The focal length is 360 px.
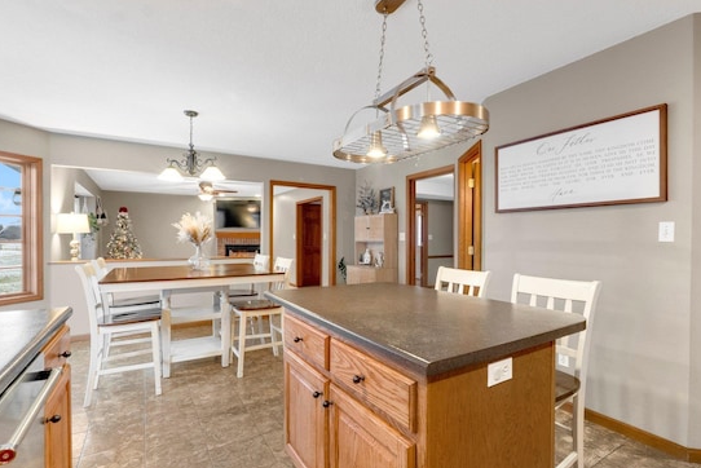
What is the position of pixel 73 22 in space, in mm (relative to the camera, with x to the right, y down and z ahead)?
(-1502, -1144, 2049)

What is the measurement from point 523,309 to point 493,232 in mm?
1599

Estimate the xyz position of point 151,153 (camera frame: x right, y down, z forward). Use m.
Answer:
(-2.47, -1.00, 4.62)

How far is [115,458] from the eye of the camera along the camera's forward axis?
6.34ft

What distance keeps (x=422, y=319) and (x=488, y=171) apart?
2.12m

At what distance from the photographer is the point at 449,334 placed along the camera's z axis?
111 cm

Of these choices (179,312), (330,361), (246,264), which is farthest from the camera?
(246,264)

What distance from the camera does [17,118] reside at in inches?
143

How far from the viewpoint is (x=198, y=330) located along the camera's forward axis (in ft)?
14.8

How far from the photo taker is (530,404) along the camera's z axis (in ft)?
3.67

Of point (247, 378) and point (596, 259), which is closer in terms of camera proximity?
point (596, 259)

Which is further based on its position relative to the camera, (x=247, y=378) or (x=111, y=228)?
(x=111, y=228)

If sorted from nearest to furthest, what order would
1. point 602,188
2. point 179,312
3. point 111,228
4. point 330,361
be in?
point 330,361, point 602,188, point 179,312, point 111,228

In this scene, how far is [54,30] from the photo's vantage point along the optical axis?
2130 millimetres

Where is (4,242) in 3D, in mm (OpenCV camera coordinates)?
(-3500, 94, 3785)

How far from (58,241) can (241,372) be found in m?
3.14

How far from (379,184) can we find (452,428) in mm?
4765

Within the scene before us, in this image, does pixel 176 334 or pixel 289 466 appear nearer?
pixel 289 466

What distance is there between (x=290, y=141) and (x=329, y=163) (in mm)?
1303

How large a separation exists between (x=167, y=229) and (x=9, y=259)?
5162mm

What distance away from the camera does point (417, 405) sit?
3.04ft

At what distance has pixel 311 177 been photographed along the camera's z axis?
5666 millimetres

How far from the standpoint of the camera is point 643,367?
77.9 inches
